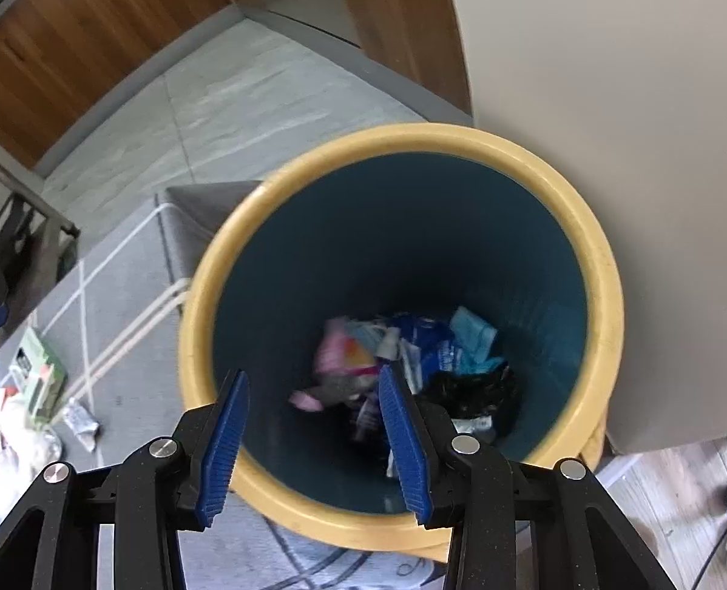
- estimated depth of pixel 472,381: 12.0 in
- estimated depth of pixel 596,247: 6.6 in
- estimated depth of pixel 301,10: 26.7 in
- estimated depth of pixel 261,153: 27.9 in
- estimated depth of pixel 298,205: 10.5 in
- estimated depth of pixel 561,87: 6.3 in
